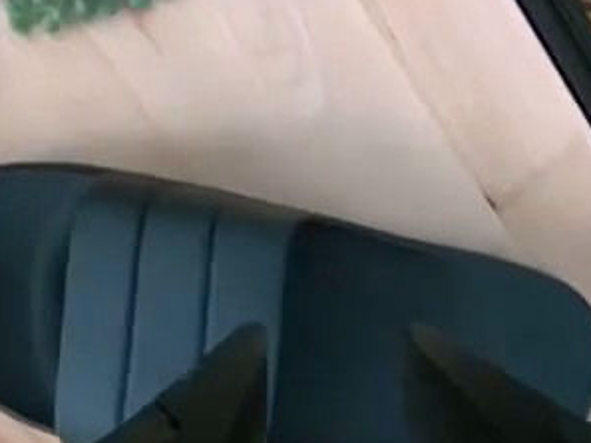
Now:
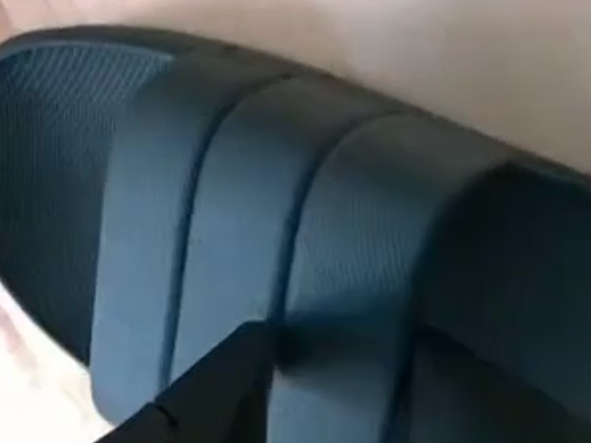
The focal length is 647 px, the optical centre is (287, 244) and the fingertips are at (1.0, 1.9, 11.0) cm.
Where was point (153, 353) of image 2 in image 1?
[110, 394]
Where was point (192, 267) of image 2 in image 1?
[138, 323]
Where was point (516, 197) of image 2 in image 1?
[312, 241]
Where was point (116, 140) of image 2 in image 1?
[67, 238]
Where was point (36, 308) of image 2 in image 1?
out of view
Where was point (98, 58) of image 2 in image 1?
[32, 184]
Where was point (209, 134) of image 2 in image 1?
[141, 222]
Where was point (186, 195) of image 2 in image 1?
[131, 270]
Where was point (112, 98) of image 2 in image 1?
[43, 212]
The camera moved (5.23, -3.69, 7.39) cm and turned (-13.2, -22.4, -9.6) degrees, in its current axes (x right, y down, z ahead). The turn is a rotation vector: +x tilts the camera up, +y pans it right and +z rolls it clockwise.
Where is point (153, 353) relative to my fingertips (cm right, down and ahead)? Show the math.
Same point in image 1: (110, 394)
Lens distortion: small
Without the rotation = (110, 394) rotated by (13.2, 22.4, 9.6) degrees = (360, 230)
Parallax in x = 360 - 153 = 207 px
Pixels from centre = 360 - 287 = 73 px
Depth = (focal length · move right - pixels from centre · move ahead) / parallax = (647 · 5.23 - 73 · 7.39) / 207 = (3383.81 - 539.47) / 207 = 2844.34 / 207 = 13.7 cm
Right of the camera = (x - centre x) · depth / focal length = (153 - 287) · 13.7 / 647 = -2.8 cm
Down from the camera = (y - centre y) · depth / focal length = (353 - 244) · 13.7 / 647 = 2.3 cm
Offset = (right, down, depth) - fingertips = (-2.8, 2.3, 13.7) - (1.0, 1.9, 11.0) = (-3.8, 0.4, 2.7) cm
Would closing now pinch that exact spot? no
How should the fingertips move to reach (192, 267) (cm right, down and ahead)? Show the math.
Same point in image 1: (138, 323)
Lens distortion: small
Without the rotation = (138, 323) rotated by (13.2, 22.4, 9.6) degrees = (396, 168)
Parallax in x = 396 - 192 = 204 px
Pixels from centre = 396 - 287 = 109 px
Depth = (focal length · move right - pixels from centre · move ahead) / parallax = (647 · 5.23 - 109 · 7.39) / 204 = (3383.81 - 805.51) / 204 = 2578.3 / 204 = 12.6 cm
Right of the camera = (x - centre x) · depth / focal length = (192 - 287) · 12.6 / 647 = -1.9 cm
Down from the camera = (y - centre y) · depth / focal length = (267 - 244) · 12.6 / 647 = 0.4 cm
Offset = (right, down, depth) - fingertips = (-1.9, 0.4, 12.6) - (1.0, 1.9, 11.0) = (-2.9, -1.5, 1.6) cm
Would closing now pinch that exact spot? no
